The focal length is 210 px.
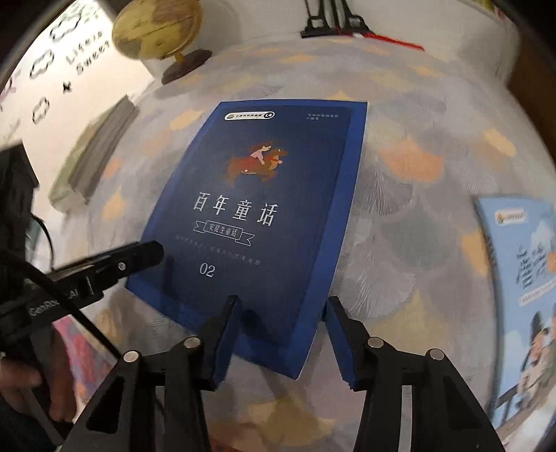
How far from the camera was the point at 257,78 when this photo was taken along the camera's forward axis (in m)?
0.22

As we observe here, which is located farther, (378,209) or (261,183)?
(261,183)

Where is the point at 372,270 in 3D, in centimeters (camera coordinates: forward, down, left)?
(12.5, 1.5, -5.8)

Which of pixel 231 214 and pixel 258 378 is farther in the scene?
pixel 231 214

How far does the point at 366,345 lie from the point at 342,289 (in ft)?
0.18

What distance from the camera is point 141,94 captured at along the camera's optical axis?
0.37m

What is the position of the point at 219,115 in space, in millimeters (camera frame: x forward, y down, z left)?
(206, -150, 69)

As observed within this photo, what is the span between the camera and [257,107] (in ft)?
0.64

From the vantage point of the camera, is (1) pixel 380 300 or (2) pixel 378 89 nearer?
(1) pixel 380 300

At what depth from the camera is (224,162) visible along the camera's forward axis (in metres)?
0.18

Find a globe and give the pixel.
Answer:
(156, 27)

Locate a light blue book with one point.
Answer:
[521, 278]

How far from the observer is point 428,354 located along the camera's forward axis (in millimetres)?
63

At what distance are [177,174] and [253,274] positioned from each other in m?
0.14

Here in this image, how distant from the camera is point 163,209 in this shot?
0.591 ft

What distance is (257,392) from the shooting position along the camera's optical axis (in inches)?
4.60

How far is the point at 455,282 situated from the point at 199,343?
0.501 feet

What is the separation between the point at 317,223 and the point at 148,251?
12.3 cm

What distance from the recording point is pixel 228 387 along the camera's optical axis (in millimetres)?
122
